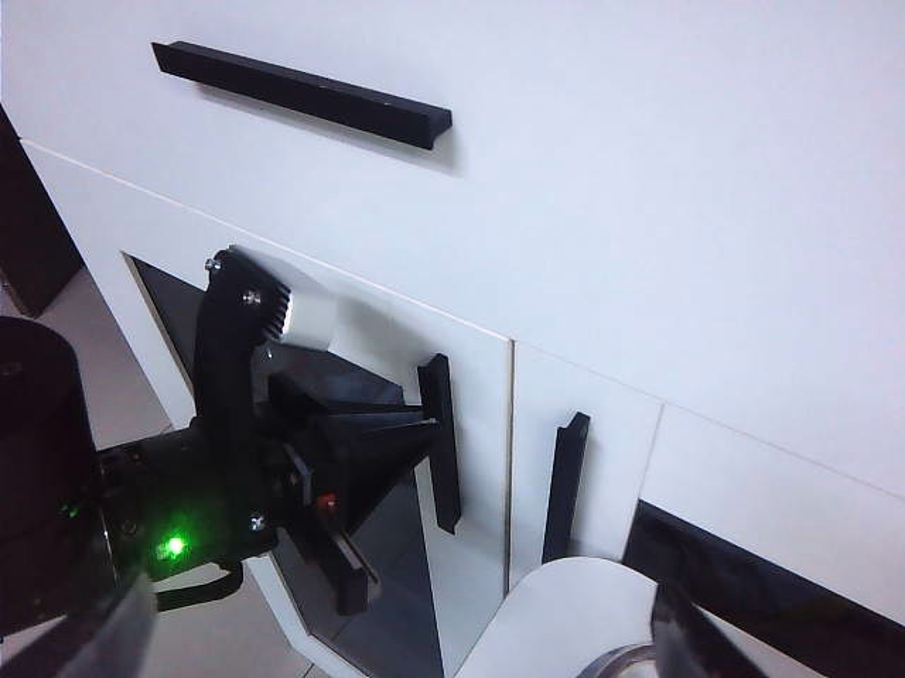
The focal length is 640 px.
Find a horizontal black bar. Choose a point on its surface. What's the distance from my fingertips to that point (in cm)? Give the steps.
Where the fingertips would meet: pixel (400, 586), depth ≈ 9.6 cm
Horizontal black bar: pixel (306, 96), depth ≈ 24.3 cm
Ahead = object depth - fingertip depth = 24.3 - 9.6 = 14.7 cm
Right of the fingertips ≈ -4.9 cm
Down from the fingertips ≈ -12.8 cm
Distance = √(ahead² + right² + down²) = √(14.7² + (-4.9)² + (-12.8)²) = 20.1 cm
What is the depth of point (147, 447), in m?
0.264
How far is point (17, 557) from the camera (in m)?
0.198
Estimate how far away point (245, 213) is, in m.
0.343
